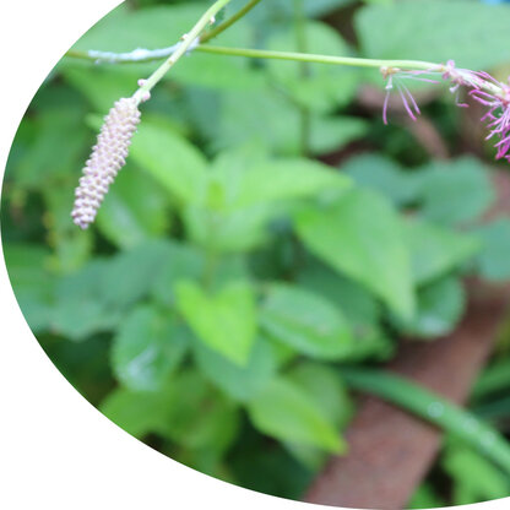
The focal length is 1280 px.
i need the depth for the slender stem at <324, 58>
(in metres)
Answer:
About 0.28 m.
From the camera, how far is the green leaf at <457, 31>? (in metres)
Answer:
That's 0.42 m.
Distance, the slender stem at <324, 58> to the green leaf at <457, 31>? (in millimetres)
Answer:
The distance is about 152 mm.
